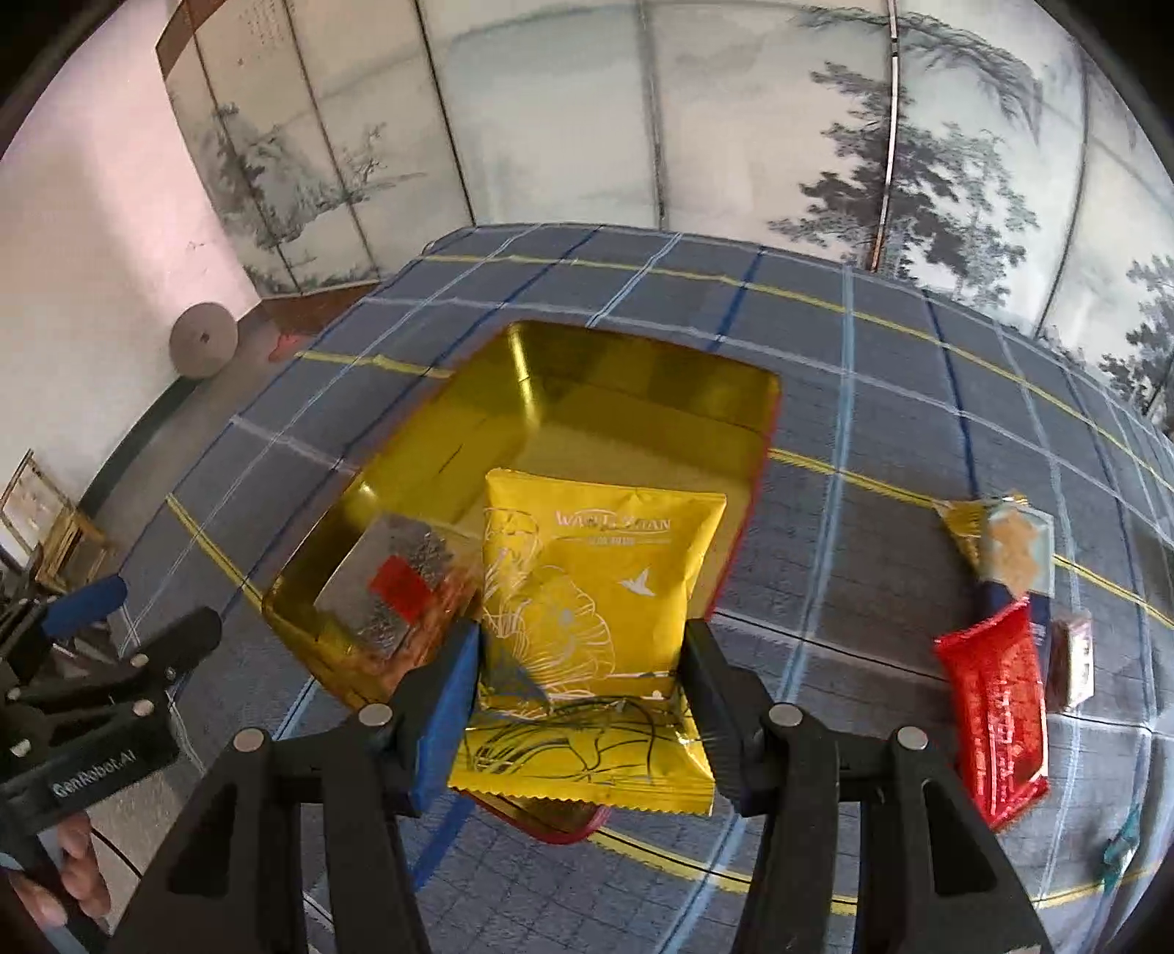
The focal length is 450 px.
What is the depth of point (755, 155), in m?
0.648
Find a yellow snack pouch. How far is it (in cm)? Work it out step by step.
Location: (593, 571)
Endpoints: (484, 590), (686, 612)
Apparent size = √((686 − 484)² + (612 − 590)²) = 203 px
True size ≈ 5.2 cm
Depth = focal length × true size / apparent size = 450 × 5.2 / 203 = 11.5 cm
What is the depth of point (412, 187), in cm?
96.3
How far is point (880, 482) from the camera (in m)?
0.224
